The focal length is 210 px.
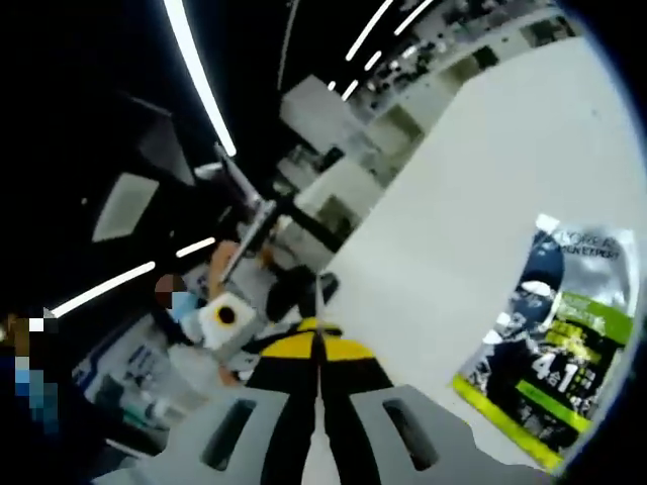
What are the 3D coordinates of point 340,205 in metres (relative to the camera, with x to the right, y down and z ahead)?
(0.179, -0.346, 1.918)

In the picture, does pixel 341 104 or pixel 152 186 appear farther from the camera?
pixel 341 104

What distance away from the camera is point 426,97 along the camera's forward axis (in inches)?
77.71

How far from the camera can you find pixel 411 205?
35.8 cm

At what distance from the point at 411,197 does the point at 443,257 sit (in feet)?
0.634

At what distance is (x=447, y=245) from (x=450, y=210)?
0.209ft

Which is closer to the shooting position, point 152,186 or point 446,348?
point 446,348

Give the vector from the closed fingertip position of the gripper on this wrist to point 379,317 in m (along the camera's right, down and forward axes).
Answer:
(0.061, 0.035, 0.117)

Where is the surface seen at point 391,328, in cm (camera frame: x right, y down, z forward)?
(7.9, 9.4, 21.5)

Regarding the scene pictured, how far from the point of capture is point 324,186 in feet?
6.288

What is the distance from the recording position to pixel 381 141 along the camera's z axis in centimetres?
315.1

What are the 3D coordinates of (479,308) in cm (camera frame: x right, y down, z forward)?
(13.6, 5.5, 14.0)

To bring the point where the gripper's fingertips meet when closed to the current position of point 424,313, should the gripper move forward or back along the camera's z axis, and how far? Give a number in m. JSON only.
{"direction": "forward", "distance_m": 0.065}

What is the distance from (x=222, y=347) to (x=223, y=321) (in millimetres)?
25

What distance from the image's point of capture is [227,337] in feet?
0.544

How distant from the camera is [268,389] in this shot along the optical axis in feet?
0.203

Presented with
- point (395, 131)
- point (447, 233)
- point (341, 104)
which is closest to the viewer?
point (447, 233)

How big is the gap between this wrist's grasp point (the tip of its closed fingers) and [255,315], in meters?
0.100

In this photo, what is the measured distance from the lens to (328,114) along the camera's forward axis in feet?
12.073

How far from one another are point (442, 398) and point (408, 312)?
0.108 m

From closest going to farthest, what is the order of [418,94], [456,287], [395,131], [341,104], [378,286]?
[456,287], [378,286], [418,94], [395,131], [341,104]

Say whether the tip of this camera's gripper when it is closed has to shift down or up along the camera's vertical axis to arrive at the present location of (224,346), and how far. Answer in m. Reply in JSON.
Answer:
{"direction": "down", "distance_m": 0.034}

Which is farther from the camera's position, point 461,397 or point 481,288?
point 481,288

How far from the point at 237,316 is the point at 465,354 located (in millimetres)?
203

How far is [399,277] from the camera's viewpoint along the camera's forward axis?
0.871 ft

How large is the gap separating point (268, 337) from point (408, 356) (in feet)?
0.446

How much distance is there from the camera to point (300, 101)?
3651mm
